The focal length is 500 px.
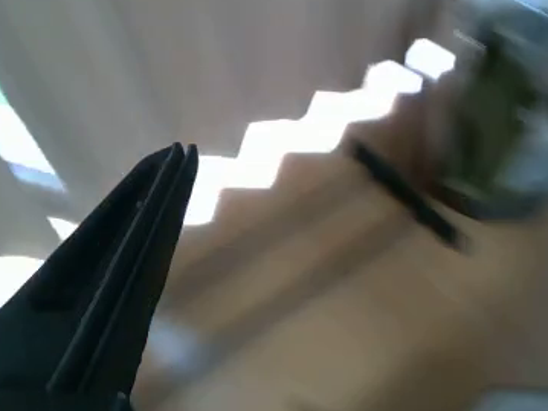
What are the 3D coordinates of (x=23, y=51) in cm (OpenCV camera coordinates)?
(-37.1, -23.2, 77.6)

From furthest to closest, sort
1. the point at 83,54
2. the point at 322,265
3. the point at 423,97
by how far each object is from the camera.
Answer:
the point at 423,97 → the point at 322,265 → the point at 83,54

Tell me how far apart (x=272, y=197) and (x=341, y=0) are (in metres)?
0.456

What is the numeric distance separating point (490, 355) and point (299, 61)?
2.292ft

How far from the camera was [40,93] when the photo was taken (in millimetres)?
831

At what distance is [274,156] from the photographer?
1.200 m

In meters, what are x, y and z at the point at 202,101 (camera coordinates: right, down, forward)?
(-0.140, -0.208, 0.998)

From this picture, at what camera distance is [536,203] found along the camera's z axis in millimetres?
991

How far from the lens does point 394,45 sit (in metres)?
1.172

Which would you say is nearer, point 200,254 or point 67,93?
point 67,93

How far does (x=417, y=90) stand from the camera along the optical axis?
4.210ft

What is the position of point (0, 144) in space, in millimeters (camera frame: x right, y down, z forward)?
(-435, -100, 847)

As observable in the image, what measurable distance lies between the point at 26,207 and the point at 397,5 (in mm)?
869

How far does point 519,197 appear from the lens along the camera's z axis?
97.2 cm

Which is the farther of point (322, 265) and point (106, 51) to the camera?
point (322, 265)

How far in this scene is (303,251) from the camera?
41.30 inches

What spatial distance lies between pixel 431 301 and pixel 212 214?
0.508 metres

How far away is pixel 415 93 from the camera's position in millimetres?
1273

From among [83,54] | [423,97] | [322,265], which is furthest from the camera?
[423,97]

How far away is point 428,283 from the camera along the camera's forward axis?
0.966 metres

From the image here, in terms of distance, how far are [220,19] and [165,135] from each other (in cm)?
25.1

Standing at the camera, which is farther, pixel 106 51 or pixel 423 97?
pixel 423 97

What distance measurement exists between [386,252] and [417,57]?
1.821ft
